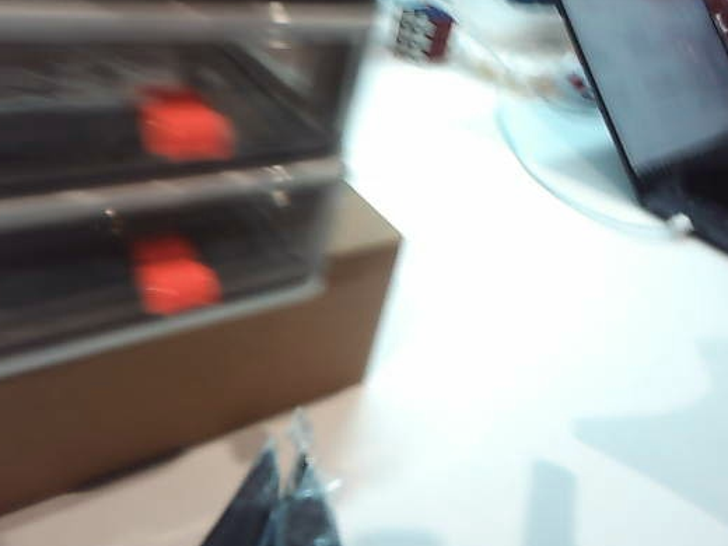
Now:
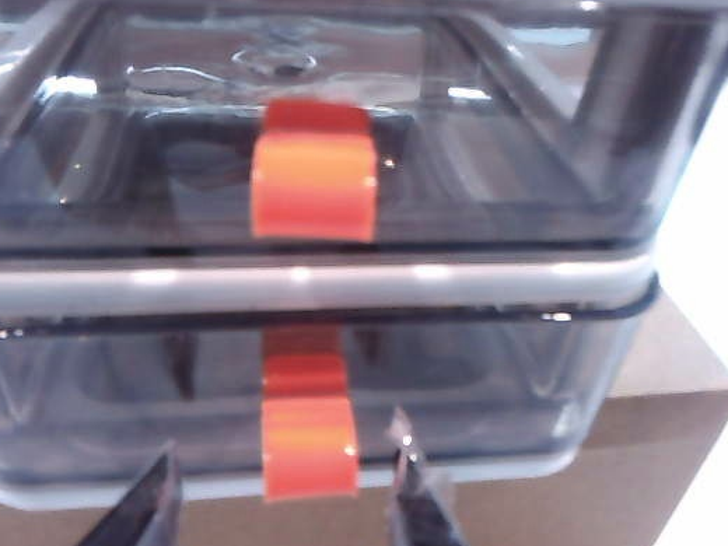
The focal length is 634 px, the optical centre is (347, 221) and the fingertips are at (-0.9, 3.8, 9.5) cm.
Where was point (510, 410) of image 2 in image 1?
[276, 260]
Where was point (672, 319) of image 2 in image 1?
[358, 207]
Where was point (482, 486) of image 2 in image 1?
[268, 316]
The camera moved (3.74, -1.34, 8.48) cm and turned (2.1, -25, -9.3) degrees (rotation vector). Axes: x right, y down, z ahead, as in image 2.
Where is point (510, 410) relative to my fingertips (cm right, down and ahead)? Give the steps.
Match in image 1: (276, 260)
Lens distortion: small
Without the rotation = (276, 260) rotated by (-2.1, 25, 9.3) degrees = (552, 297)
Disparity in y = 297 - 410 = -113 px
Pixels from centre = 297 - 221 = 76 px
Depth = (focal length * move down - pixels from centre * move ahead) / disparity = (634 * (-1.34) - 76 * 8.48) / (-113) = (-849.56 - 644.48) / (-113) = -1494.04 / (-113) = 13.2 cm
Right of the camera = (x - centre x) * depth / focal length = (510 - 347) * 13.2 / 634 = 3.4 cm
Down from the camera = (y - centre y) * depth / focal length = (410 - 221) * 13.2 / 634 = 3.9 cm
From the fingertips = (right, down, depth) - fingertips = (3.4, 3.9, 13.2) - (-0.9, 3.8, 9.5) = (4.3, 0.1, 3.7) cm
Between the fingers? no
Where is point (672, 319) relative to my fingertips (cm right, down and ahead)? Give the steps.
Match in image 1: (358, 207)
Lens distortion: small
Without the rotation = (358, 207) rotated by (-2.1, 25, 9.3) degrees = (655, 257)
Disparity in y = 257 - 319 = -62 px
Pixels from centre = 257 - 221 = 36 px
Depth = (focal length * move down - pixels from centre * move ahead) / disparity = (634 * (-1.34) - 36 * 8.48) / (-62) = (-849.56 - 305.28) / (-62) = -1154.84 / (-62) = 18.6 cm
Right of the camera = (x - centre x) * depth / focal length = (672 - 347) * 18.6 / 634 = 9.5 cm
Down from the camera = (y - centre y) * depth / focal length = (319 - 221) * 18.6 / 634 = 2.9 cm
From the fingertips = (right, down, depth) - fingertips = (9.5, 2.9, 18.6) - (-0.9, 3.8, 9.5) = (10.4, -0.9, 9.1) cm
Between the fingers? no
